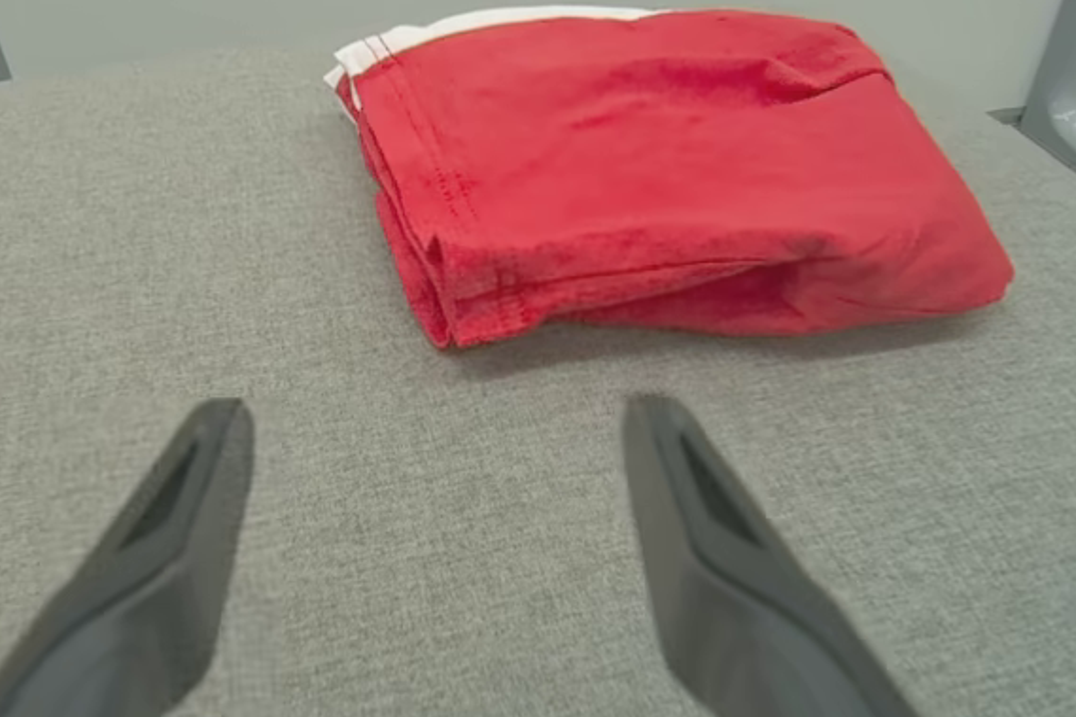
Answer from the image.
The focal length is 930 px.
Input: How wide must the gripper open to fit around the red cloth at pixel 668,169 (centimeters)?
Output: About 15.9 centimeters, judging by the image.
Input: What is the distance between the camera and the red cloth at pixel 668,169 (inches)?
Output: 10.4 inches, roughly.
